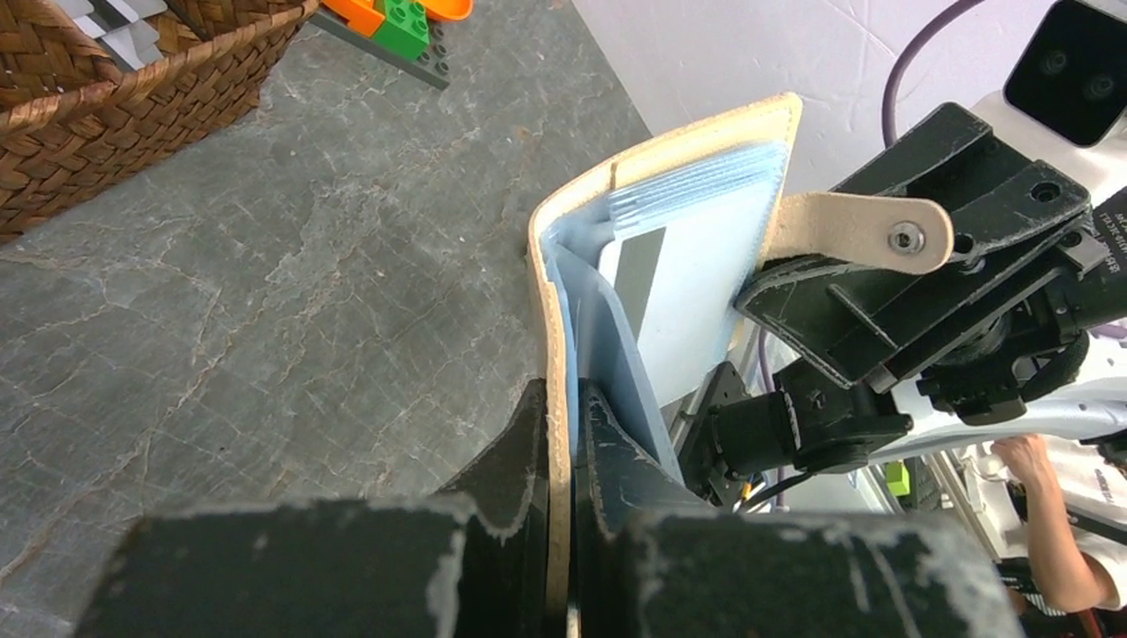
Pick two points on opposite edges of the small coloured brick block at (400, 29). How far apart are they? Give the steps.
Real span ≈ 3.2 cm
Endpoints: (378, 29), (428, 29)
Span in pixels = 428 - 378 = 50 px
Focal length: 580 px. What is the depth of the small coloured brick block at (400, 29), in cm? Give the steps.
Depth = focal length × real span / span in pixels = 580 × 3.2 / 50 = 37.1 cm
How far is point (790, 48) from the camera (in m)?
0.61
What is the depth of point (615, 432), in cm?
10.4
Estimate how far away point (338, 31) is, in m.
0.35
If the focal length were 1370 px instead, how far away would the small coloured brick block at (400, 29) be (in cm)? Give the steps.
Depth = focal length × real span / span in pixels = 1370 × 3.2 / 50 = 87.7 cm
